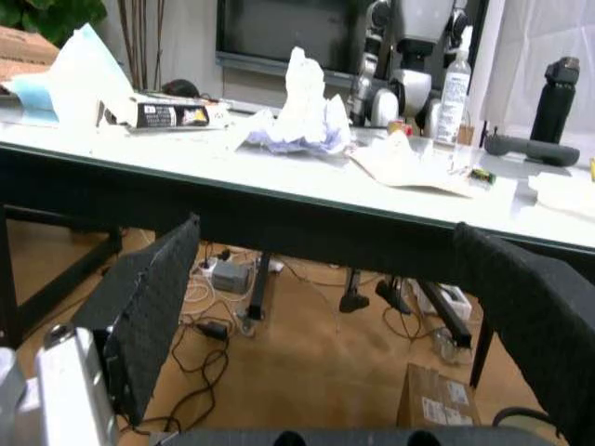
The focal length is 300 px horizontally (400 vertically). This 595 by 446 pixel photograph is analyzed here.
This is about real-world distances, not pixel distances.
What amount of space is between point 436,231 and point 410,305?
172.4 cm

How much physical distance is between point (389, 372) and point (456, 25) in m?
1.080

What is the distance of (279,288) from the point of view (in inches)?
69.80

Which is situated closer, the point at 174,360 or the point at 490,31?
the point at 174,360

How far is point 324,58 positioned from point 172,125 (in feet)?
7.208

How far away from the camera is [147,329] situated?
0.281 ft

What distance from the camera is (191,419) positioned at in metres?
1.021

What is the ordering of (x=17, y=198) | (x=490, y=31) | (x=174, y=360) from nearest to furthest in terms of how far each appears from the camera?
(x=17, y=198)
(x=174, y=360)
(x=490, y=31)

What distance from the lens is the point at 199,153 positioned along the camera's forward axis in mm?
311

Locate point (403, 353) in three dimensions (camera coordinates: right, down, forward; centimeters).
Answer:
(52.0, 46.9, 146.8)

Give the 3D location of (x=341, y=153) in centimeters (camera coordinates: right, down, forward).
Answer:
(6.4, -7.6, 42.4)

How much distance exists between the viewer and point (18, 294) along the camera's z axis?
4.543 feet

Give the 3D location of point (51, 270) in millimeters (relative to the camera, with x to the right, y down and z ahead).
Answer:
(-1291, 179, 1569)

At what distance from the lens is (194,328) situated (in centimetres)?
138.6

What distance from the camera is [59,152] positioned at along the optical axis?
9.92 inches

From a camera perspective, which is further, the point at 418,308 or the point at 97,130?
the point at 418,308

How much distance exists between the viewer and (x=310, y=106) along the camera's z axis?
1.268ft

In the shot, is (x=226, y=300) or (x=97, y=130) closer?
(x=97, y=130)

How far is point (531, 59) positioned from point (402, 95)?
4.296ft

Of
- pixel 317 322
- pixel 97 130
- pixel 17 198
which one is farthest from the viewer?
pixel 317 322

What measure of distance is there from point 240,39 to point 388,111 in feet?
5.620

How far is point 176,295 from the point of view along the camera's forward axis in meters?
0.103

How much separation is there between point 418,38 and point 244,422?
117.8 cm
